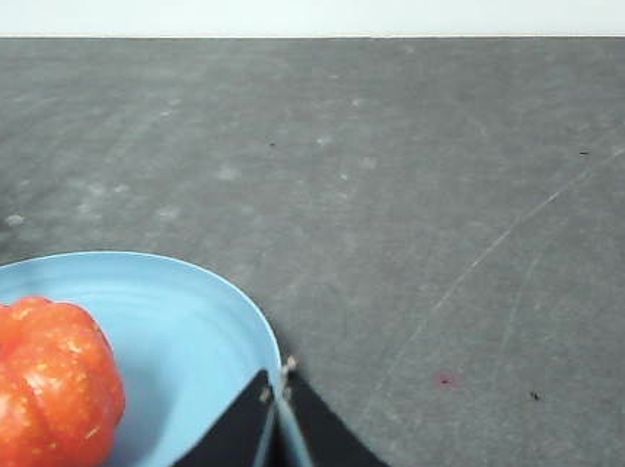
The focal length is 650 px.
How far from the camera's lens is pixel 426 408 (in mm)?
279

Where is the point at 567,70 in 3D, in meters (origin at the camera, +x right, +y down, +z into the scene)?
(0.229, -0.147, 0.616)

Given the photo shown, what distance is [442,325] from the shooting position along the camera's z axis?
0.323 meters

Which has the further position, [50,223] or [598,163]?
[598,163]

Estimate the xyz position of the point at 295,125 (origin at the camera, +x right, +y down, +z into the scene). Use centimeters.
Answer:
(-1.4, -8.8, 53.8)

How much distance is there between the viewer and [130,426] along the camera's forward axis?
0.886 feet

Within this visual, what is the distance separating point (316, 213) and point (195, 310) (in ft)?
0.407

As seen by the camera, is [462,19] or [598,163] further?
[462,19]

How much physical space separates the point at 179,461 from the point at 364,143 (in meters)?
0.430

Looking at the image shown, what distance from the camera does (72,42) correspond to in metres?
0.765

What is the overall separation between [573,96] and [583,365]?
1.076 feet

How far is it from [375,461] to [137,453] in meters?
0.194

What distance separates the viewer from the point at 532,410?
277mm

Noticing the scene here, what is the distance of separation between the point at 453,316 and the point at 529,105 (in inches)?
11.20

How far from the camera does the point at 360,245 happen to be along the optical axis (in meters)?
0.385

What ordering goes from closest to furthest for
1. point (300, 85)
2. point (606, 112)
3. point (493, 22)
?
point (606, 112) < point (300, 85) < point (493, 22)

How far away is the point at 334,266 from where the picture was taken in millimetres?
367

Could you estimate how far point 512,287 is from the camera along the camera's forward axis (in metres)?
0.346

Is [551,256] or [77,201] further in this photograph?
[77,201]

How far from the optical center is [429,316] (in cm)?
32.9

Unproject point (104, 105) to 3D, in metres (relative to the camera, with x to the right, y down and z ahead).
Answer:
(-0.188, -0.116, 0.589)

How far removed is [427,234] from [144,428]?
201 mm

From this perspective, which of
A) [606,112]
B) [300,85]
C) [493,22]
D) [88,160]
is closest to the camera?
[88,160]
